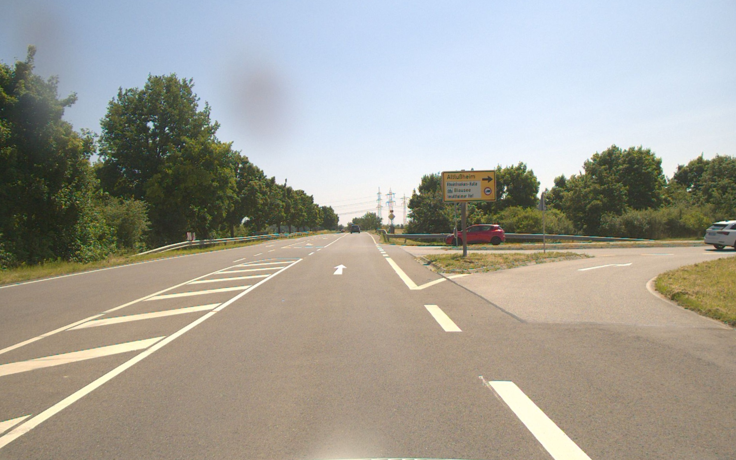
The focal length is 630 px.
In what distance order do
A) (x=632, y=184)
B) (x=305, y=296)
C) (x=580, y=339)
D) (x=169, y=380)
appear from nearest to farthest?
(x=169, y=380), (x=580, y=339), (x=305, y=296), (x=632, y=184)

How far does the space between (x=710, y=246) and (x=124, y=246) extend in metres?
32.9

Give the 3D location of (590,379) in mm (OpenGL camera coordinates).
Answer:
(2272, -1455, -6416)

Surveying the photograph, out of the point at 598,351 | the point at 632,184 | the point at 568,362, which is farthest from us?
the point at 632,184

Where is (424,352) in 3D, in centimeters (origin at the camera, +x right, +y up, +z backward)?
(70, -144, -775)

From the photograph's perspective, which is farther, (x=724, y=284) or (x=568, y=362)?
(x=724, y=284)

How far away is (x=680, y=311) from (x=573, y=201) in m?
59.6

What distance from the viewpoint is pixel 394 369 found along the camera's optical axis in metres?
6.77

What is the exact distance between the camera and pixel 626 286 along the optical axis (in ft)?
52.7

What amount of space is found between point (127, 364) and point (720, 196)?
249 feet

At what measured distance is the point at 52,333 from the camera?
29.2 ft

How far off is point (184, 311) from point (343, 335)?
3.75 m

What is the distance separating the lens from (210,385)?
5981mm

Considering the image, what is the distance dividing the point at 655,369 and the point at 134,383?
5.43 meters

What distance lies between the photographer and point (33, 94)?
27.8 meters

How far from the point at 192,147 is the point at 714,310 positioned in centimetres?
3946

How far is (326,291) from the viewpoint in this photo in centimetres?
1468

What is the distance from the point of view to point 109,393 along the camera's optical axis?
5.81 meters

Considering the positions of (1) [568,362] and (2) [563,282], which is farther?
(2) [563,282]

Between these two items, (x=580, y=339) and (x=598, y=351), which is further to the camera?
(x=580, y=339)

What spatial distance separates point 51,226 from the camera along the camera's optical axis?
96.2 ft

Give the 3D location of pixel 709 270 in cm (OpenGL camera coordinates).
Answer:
(1076, -122, -1978)

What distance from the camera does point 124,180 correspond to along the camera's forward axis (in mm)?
49676
